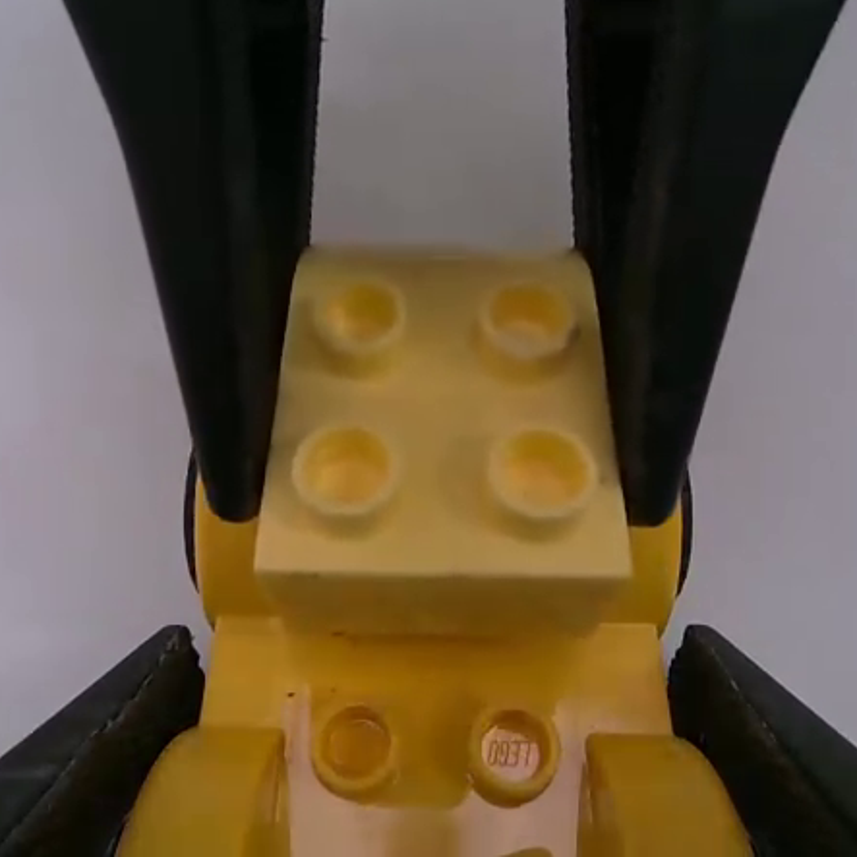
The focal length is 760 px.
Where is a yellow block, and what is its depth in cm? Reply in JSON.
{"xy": [445, 500], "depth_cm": 6.9}
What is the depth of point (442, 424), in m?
0.073
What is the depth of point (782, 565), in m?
0.113
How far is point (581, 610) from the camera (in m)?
0.072
